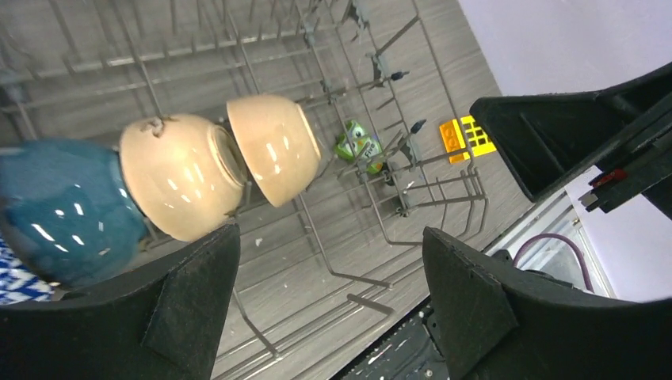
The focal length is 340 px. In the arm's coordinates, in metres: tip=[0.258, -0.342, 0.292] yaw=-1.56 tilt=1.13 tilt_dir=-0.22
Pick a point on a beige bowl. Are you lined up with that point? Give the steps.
Beige bowl: at (183, 164)
Where the gripper would land if lowered vertically: (228, 251)
Error right in the image ~ -0.058 m
Error up in the image ~ 0.063 m
Image right, in the arm's axes = (cos(yaw), sin(yaw)) = (cos(-1.56), sin(-1.56)) = (0.011, -1.000)
Image up, in the arm's axes = (-sin(yaw), cos(yaw)) = (1.000, 0.011)
Move = error right * image right + error up * image up = -0.058 * (0.011, -1.000) + 0.063 * (1.000, 0.011) = (0.062, 0.059) m
Target = tip + move = (0.258, -0.342) + (0.062, 0.059) = (0.320, -0.283) m
Length of the move = sqrt(0.062**2 + 0.059**2) = 0.086 m
Lined up (within 0.02 m)? 0.086 >= 0.02, so no
